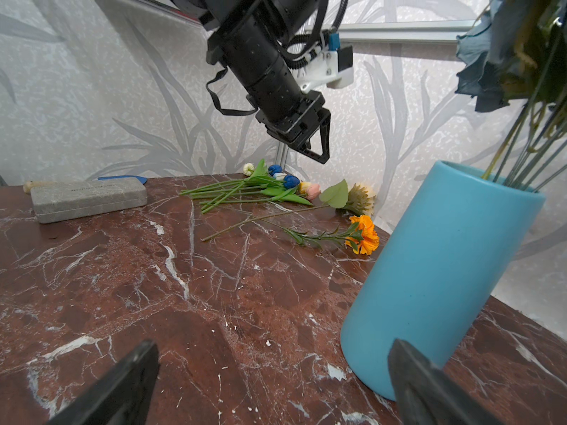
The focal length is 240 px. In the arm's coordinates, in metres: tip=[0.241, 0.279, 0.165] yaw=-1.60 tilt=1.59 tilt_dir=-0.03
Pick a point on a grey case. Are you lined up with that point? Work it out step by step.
Grey case: pixel (86, 200)
Spot straight below the gripper: below the image
Error right in the image ≈ -0.288 m
Error up in the image ≈ 0.316 m
Image right, in the arm's axes = (cos(yaw), sin(yaw)) = (cos(-1.60), sin(-1.60)) = (-0.029, -1.000)
Image up, in the arm's axes = (-sin(yaw), cos(yaw)) = (1.000, -0.029)
Move = error right × image right + error up × image up = -0.288 × (-0.029, -1.000) + 0.316 × (1.000, -0.029) = (0.324, 0.279) m
Goal = tip + move = (0.241, 0.279) + (0.324, 0.279) = (0.565, 0.558) m
Distance to move = √(0.324² + 0.279²) = 0.428 m
Lined up (within 0.02 m)? 0.428 ≥ 0.02, so no
